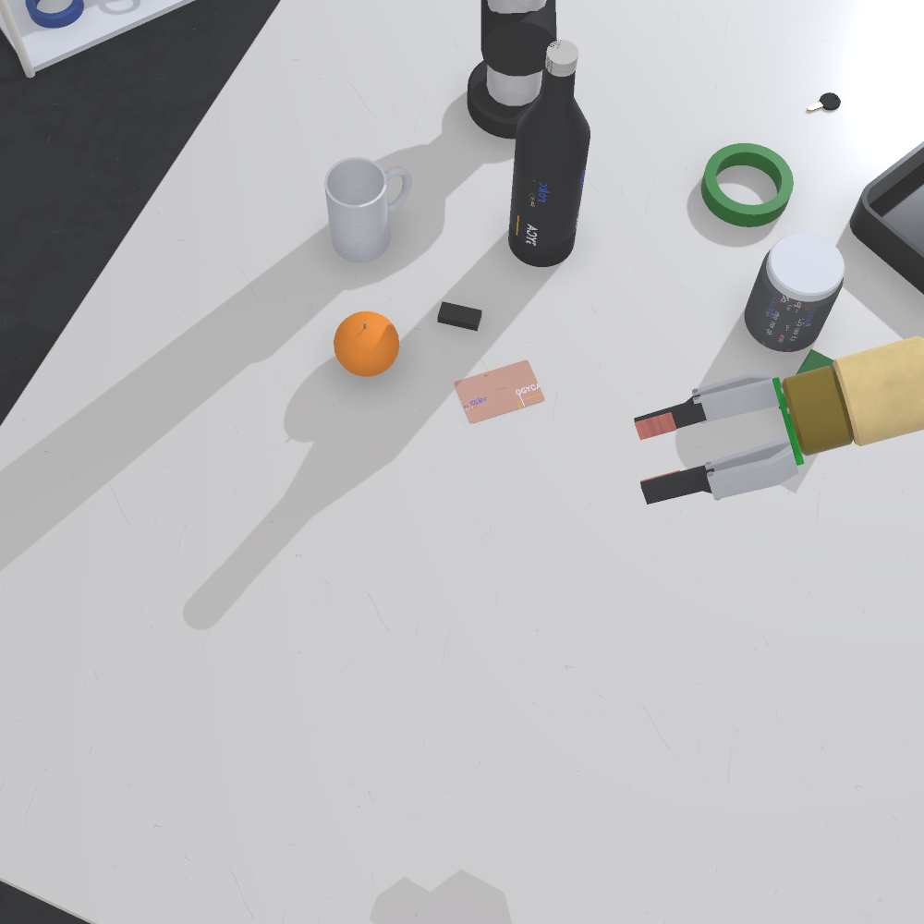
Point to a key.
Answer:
(826, 103)

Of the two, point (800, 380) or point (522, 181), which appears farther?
point (522, 181)

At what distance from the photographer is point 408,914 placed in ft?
3.951

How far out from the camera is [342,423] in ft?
4.666

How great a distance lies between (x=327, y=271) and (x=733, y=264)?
46.1cm

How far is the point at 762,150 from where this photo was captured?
61.43 inches

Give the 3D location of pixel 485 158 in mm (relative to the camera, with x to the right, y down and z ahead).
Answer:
(28, -359, 1580)

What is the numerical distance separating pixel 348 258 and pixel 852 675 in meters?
0.703

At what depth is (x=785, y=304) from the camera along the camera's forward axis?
138.5 centimetres

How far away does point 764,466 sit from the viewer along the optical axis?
104.6 cm

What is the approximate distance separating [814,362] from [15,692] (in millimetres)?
873

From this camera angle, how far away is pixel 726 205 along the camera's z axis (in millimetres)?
1525

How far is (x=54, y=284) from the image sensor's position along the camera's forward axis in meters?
2.293

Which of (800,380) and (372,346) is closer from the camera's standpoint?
(800,380)

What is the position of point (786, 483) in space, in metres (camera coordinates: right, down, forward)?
(0.340, 0.023, 1.398)

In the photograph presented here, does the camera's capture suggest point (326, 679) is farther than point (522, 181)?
No

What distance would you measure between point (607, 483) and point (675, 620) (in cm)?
16.2

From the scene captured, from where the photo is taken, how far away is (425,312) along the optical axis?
1.484 m
